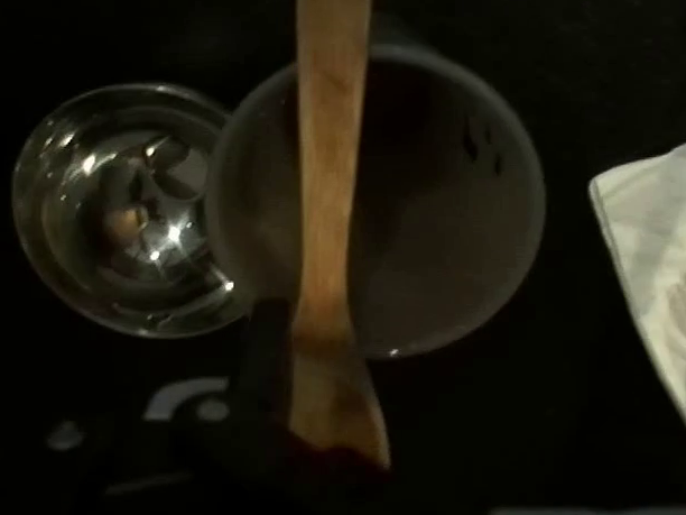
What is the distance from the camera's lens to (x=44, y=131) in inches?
13.93

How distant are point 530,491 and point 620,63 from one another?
26.0 centimetres

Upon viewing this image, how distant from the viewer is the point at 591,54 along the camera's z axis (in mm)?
386

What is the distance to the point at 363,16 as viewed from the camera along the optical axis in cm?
20.4

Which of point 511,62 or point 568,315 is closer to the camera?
point 511,62

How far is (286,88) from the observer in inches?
8.64

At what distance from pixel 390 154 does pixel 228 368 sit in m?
0.176

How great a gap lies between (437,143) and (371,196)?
35mm

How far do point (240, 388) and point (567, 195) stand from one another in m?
0.324

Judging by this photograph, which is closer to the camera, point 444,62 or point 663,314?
point 444,62

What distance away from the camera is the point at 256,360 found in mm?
132

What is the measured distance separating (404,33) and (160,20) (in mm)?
114

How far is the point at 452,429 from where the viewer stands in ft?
1.574

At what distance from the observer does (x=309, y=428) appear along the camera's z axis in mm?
260

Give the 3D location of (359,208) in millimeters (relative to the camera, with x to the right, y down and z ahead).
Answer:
(7, -20, 336)

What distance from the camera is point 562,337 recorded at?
45.1cm

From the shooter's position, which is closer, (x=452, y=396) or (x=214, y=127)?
(x=214, y=127)

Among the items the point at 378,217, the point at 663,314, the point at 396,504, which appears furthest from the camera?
the point at 663,314

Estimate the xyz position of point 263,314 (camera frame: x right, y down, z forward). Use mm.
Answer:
(-14, 10, 147)

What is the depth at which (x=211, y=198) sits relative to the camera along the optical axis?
23.5 cm

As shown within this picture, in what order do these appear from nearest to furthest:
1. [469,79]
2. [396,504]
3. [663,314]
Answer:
1. [396,504]
2. [469,79]
3. [663,314]

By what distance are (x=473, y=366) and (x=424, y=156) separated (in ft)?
0.538

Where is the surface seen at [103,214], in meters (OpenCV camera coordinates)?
(-0.110, -0.020, 0.378)
